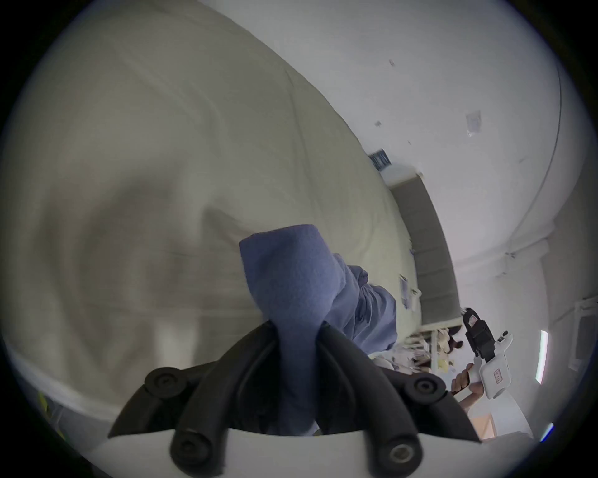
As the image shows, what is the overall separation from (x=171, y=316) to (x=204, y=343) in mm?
32

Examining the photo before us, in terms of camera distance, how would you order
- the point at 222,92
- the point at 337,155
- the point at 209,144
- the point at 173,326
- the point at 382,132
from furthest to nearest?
the point at 382,132, the point at 337,155, the point at 222,92, the point at 209,144, the point at 173,326

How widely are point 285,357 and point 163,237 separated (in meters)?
0.115

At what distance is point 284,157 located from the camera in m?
0.250

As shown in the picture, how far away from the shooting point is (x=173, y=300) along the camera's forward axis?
0.099m

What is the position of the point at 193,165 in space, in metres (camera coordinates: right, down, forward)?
(-0.098, -0.069, 0.135)

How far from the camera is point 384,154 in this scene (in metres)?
1.143

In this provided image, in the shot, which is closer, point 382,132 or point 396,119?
point 396,119

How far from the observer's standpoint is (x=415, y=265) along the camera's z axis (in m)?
1.008

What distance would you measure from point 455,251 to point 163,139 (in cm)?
246.7

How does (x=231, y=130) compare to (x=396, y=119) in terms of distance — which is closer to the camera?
(x=231, y=130)

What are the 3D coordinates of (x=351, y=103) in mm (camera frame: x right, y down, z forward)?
(305, -812, 813)

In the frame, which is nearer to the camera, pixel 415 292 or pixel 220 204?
pixel 220 204

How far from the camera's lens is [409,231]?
1.116 metres

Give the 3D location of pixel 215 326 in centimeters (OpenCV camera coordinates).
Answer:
(-6.6, 6.7, 11.7)

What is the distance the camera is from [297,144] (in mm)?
294

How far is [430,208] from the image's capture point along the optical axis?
1.058 meters

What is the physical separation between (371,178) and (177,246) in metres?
0.849

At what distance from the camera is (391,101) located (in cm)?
75.4

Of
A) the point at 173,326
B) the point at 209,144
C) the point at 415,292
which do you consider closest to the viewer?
the point at 173,326

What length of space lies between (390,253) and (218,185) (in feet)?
2.163

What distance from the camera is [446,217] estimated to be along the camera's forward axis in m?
1.663

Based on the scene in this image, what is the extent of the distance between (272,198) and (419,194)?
4.550 feet
